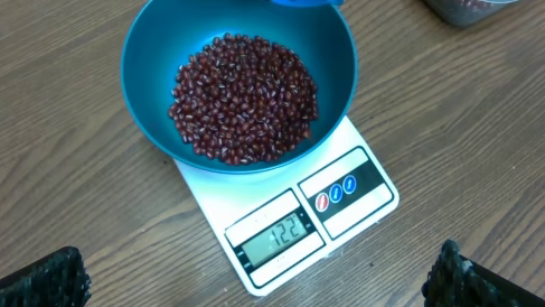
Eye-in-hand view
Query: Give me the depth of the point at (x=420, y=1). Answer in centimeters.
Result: About 40.1 cm
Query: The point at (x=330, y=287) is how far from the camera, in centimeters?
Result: About 31.3 cm
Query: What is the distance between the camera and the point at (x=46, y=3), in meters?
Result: About 0.387 m
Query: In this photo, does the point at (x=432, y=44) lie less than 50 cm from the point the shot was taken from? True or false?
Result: True
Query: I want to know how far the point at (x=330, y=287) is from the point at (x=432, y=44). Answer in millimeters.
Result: About 269 mm
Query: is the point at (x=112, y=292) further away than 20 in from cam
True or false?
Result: False
